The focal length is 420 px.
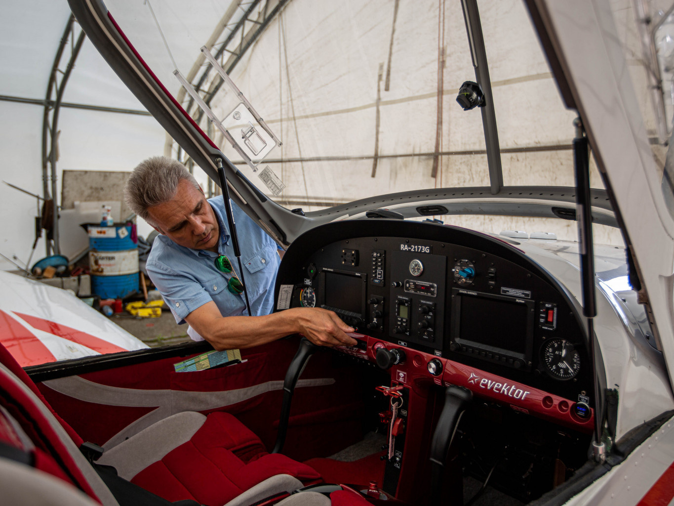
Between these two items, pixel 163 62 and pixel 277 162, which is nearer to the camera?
pixel 163 62

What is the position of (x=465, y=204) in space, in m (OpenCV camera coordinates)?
(0.49, -0.19, 1.63)

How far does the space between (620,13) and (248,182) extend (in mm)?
1333

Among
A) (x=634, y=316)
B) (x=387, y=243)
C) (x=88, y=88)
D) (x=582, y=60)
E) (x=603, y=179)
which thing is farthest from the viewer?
(x=88, y=88)

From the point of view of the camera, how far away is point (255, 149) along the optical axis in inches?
67.2

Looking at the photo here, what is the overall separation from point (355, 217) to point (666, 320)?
36.5 inches

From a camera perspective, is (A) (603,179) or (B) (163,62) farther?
(B) (163,62)

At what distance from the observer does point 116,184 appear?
6.58 meters

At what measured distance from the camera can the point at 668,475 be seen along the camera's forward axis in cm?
113

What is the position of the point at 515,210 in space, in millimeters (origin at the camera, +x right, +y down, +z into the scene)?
(644, -154, 1544)

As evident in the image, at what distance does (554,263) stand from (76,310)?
4118 mm

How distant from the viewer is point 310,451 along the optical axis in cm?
182

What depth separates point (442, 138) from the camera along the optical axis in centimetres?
159

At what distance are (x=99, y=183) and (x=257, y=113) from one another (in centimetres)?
590

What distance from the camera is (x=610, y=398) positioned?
92 centimetres

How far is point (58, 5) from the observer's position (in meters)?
4.81

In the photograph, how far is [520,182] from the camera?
58.9 inches

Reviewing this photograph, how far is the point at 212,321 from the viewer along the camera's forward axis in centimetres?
156

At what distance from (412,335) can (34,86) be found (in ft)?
22.1

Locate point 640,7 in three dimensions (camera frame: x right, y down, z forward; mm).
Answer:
(514, -417, 731)

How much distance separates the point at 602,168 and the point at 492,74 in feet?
2.68

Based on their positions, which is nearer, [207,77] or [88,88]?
[207,77]

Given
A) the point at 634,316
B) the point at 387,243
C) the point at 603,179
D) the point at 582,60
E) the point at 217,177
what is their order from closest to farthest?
the point at 582,60 → the point at 603,179 → the point at 634,316 → the point at 387,243 → the point at 217,177
